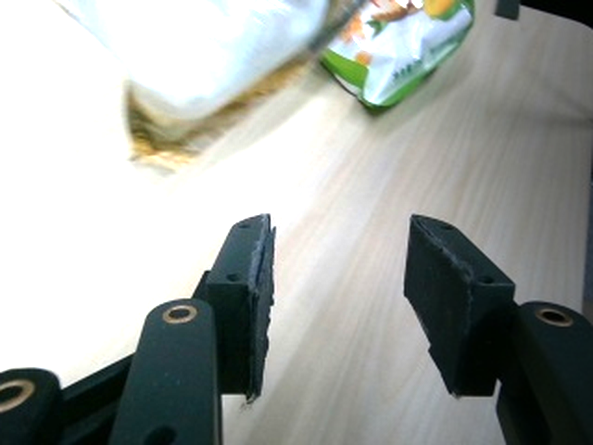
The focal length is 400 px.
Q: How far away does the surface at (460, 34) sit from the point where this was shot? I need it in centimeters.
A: ~27.2 cm
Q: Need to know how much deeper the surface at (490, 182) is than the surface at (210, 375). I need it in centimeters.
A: ~16.9 cm
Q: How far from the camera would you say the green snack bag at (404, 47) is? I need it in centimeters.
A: ~24.9 cm
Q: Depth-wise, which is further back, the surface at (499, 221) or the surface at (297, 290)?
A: the surface at (499, 221)
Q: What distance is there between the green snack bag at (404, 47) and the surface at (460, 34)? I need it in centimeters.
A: ~5.4 cm
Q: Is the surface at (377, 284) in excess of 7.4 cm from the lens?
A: yes
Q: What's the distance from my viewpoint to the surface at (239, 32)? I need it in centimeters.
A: ~12.9 cm
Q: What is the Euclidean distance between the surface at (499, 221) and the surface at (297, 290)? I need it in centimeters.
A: ~11.4 cm
